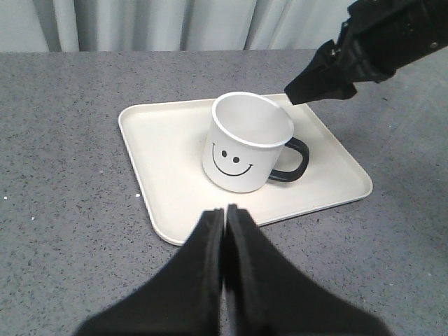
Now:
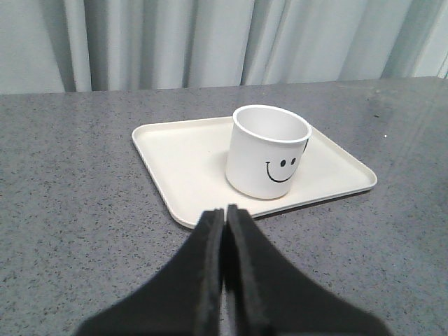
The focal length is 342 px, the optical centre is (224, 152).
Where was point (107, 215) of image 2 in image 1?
[86, 221]
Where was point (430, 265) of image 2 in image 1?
[408, 292]
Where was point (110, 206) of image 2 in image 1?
[89, 209]
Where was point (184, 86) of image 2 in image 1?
[182, 47]
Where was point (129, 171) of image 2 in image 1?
[112, 165]
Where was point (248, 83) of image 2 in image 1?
[253, 46]
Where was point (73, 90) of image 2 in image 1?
[58, 49]
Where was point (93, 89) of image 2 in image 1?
[80, 48]
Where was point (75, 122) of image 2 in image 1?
[57, 95]
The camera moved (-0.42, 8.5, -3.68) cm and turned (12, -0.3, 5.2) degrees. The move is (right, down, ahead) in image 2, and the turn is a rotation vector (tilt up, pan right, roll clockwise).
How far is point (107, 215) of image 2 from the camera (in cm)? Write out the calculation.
In image 1: (86, 221)
Lens distortion: small
With the camera's turn undone = (86, 221) rotated by (-12, 0.3, -5.2) degrees = (89, 313)
Shift in y = 313 - 215 = 98 px
Pixels from centre = 313 - 152 = 161 px
Depth = (focal length × move down - pixels from centre × move ahead) / shift = (342 × 8.5 - 161 × (-3.68)) / 98 = (2907 - (-592.48)) / 98 = 3499.48 / 98 = 35.7 cm
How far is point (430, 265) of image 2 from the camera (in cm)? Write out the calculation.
In image 1: (408, 292)
Lens distortion: small
With the camera's turn undone = (408, 292) rotated by (-12, 0.3, -5.2) degrees = (448, 365)
Shift in y = 365 - 265 = 100 px
Pixels from centre = 365 - 152 = 213 px
Depth = (focal length × move down - pixels from centre × move ahead) / shift = (342 × 8.5 - 213 × (-3.68)) / 100 = (2907 - (-783.84)) / 100 = 3690.84 / 100 = 36.9 cm
